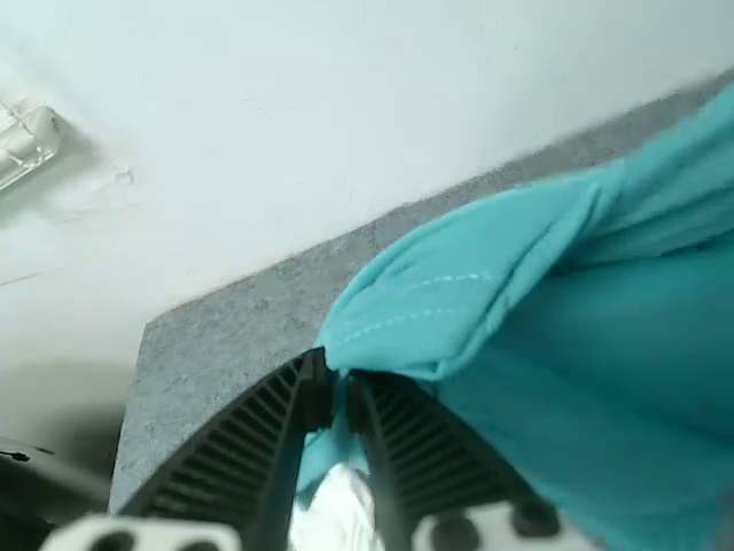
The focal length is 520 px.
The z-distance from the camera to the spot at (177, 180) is 20 inches.
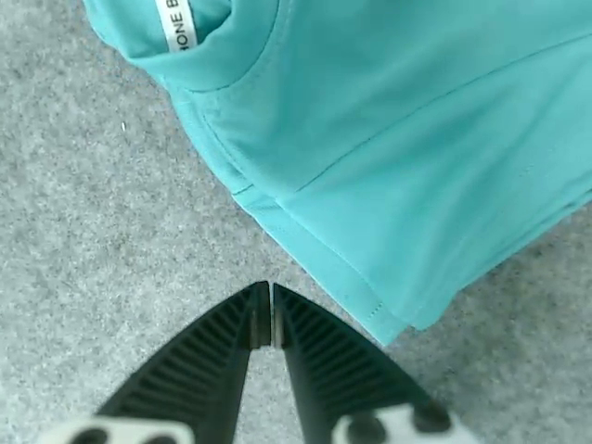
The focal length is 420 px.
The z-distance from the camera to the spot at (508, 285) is 7 inches.
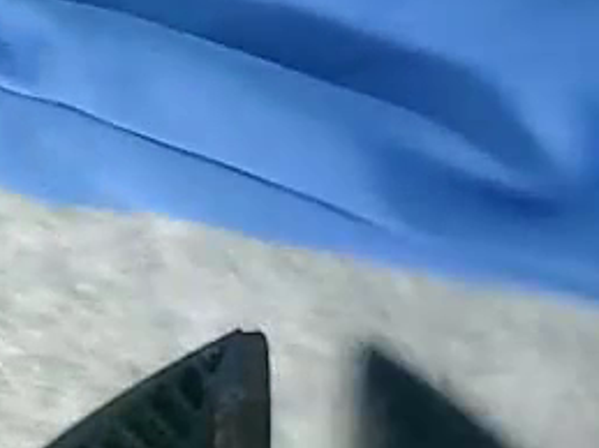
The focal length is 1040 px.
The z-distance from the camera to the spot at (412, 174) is 7 inches.
